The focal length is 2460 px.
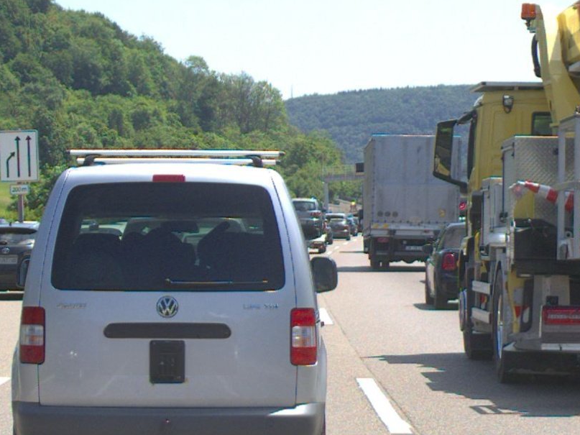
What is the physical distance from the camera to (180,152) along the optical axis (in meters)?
13.8

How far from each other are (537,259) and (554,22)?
5866 mm

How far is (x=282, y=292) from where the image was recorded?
13.0m

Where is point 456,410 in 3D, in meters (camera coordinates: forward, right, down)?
(19.19, 1.30, 1.50)

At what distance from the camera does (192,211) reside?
1493 cm

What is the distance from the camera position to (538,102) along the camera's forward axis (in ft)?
85.3

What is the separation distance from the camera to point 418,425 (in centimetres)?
1784

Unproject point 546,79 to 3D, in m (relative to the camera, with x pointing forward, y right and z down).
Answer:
(25.97, 2.70, -1.44)

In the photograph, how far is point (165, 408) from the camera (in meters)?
12.8

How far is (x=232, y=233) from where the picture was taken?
516 inches

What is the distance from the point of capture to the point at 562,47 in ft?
85.3

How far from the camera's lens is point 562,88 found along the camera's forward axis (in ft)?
87.6

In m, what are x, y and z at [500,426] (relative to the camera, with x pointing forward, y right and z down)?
(17.79, 1.52, 1.50)

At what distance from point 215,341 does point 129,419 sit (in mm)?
605

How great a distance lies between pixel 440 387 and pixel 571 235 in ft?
6.12

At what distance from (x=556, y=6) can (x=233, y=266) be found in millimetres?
13909
